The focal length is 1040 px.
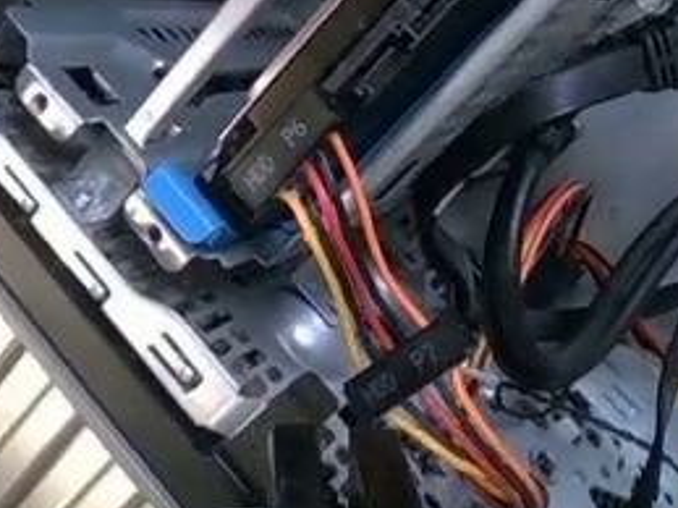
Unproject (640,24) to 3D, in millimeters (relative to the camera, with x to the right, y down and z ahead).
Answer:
(69, -53, 240)

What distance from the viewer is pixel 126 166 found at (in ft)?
0.68

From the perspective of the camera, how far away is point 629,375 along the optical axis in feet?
1.03

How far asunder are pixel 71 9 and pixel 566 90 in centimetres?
11.3

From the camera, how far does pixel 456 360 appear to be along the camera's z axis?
190 mm

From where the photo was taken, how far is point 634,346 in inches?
12.05

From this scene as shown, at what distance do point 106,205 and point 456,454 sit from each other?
0.274ft

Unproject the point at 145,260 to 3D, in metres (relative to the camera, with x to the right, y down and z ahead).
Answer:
(-0.039, 0.001, 0.204)

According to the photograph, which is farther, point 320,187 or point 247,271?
point 247,271

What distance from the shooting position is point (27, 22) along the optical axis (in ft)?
0.69

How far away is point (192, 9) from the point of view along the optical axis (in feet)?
0.93

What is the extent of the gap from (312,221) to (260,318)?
0.05 metres

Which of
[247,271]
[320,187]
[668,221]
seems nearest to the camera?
[320,187]

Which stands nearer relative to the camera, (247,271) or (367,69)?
(367,69)

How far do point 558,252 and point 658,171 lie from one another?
38 millimetres

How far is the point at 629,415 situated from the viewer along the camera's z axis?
324 mm

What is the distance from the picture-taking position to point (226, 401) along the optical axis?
19.2 centimetres

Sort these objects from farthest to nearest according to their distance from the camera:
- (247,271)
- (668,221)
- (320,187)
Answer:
(668,221) → (247,271) → (320,187)

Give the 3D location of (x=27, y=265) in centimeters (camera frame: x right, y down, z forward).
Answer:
(-6.1, 0.2, 19.8)

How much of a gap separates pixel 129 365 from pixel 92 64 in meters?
0.07

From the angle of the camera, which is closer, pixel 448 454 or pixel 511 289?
pixel 448 454

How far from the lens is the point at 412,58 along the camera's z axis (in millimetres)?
183

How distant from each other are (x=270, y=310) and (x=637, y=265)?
0.10m
